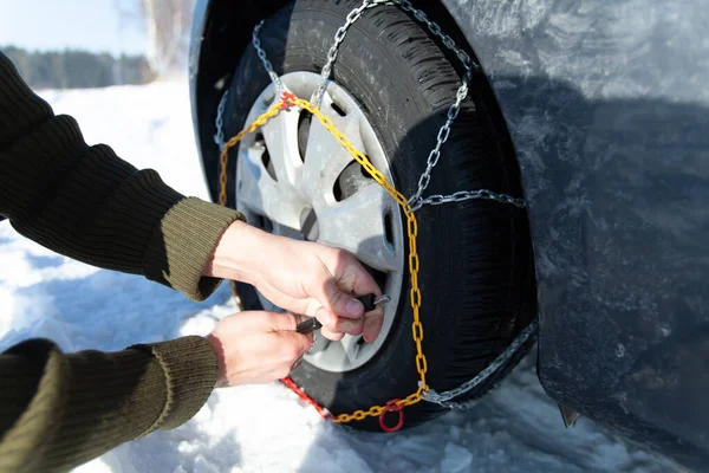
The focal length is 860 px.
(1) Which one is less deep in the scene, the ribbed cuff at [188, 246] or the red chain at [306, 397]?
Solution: The ribbed cuff
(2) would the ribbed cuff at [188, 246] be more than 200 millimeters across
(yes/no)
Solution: No
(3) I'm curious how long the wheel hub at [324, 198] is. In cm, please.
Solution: 36.7 centimeters
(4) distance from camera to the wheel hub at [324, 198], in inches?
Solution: 42.7 inches
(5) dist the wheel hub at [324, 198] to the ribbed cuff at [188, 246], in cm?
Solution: 19.6 centimeters
